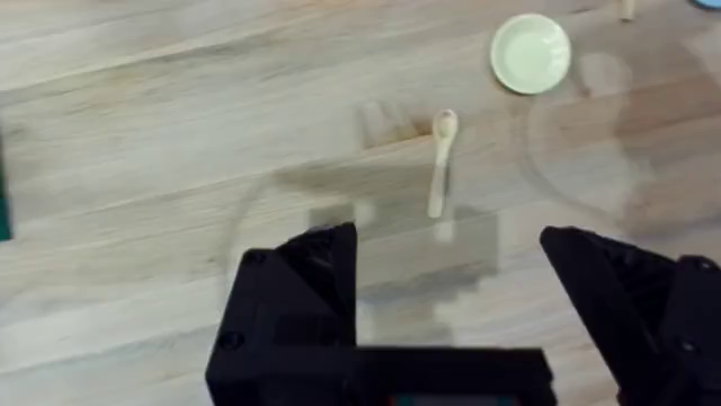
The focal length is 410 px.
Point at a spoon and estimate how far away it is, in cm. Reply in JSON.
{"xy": [446, 118], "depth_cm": 41.7}
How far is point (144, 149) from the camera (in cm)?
41.2
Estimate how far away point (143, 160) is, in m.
0.41
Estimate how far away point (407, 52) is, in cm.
41.7
